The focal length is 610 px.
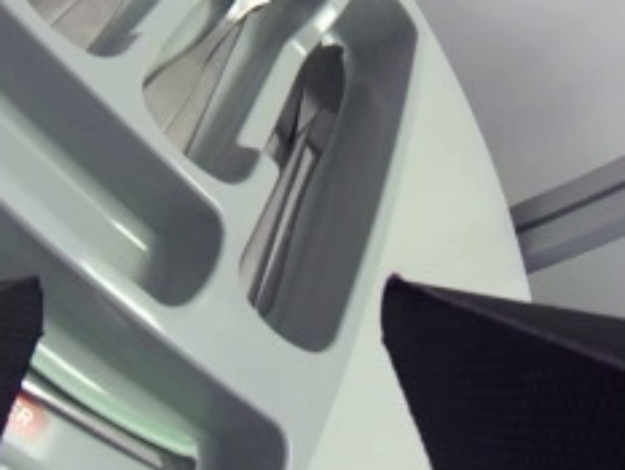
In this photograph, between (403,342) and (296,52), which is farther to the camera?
(296,52)

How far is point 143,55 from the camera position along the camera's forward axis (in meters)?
0.200

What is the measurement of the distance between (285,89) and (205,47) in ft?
0.150

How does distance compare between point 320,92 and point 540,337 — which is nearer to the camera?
point 540,337

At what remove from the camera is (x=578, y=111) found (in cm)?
73.1

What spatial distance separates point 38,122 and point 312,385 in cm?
13.5

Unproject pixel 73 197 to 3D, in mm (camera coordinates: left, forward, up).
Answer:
(83, 201, 12)

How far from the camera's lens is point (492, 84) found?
0.726m

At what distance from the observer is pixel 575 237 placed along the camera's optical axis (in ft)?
1.748

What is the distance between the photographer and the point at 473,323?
0.081m

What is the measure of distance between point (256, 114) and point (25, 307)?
197 millimetres

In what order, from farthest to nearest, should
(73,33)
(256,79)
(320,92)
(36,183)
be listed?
(320,92) → (256,79) → (73,33) → (36,183)

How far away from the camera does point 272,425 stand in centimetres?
20.4

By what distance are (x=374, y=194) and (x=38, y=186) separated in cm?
15.5

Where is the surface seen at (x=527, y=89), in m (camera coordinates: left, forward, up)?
(-0.275, 0.722, 0.172)

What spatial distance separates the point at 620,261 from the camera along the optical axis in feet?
2.942

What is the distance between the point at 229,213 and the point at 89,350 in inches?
2.63

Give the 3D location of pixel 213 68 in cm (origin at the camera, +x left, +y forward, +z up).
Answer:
(4.8, 28.9, 8.2)

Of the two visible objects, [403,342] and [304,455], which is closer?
[403,342]

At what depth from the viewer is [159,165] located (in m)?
0.198

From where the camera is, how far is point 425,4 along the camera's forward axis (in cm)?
65.9

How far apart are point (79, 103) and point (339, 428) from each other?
0.635 feet

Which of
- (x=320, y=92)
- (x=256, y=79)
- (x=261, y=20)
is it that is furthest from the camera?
(x=320, y=92)
